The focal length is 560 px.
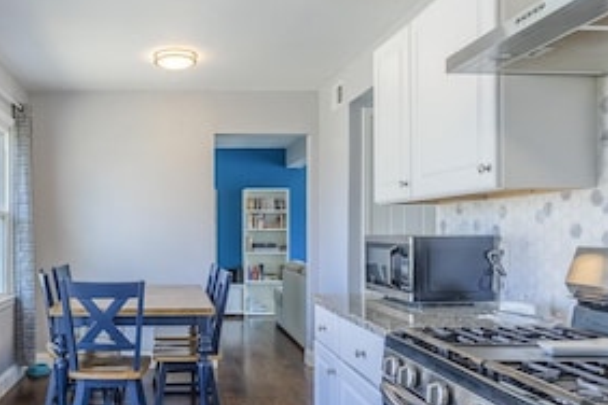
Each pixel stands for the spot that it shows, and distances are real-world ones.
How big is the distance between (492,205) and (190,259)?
3109 millimetres

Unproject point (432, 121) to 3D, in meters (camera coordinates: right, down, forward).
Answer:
(0.46, -0.30, 2.30)

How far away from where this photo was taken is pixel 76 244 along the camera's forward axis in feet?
15.7

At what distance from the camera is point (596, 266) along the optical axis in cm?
181

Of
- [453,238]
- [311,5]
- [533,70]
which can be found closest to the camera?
[533,70]

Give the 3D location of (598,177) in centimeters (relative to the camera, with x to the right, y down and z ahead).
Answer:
(89, -7, 199)

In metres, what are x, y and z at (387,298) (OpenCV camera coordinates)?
(0.34, 0.43, 2.58)

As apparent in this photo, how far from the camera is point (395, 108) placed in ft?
8.53

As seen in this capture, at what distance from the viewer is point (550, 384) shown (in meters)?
1.15

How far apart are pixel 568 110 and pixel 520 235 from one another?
21.5 inches

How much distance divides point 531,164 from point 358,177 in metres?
2.58

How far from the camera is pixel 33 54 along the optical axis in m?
3.79

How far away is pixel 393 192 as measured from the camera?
2.60 meters

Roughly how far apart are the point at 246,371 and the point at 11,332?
6.44 feet

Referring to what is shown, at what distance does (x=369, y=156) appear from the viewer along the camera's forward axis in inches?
178

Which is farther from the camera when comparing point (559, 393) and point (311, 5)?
point (311, 5)

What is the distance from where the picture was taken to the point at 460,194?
7.19 ft

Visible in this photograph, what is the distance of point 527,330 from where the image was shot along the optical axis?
1756mm

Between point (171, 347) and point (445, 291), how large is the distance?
200 centimetres

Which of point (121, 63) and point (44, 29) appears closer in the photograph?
point (44, 29)

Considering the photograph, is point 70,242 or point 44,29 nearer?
point 44,29

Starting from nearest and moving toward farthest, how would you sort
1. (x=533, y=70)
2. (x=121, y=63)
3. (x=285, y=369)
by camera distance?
(x=533, y=70), (x=121, y=63), (x=285, y=369)

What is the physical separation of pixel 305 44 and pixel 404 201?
6.02 ft
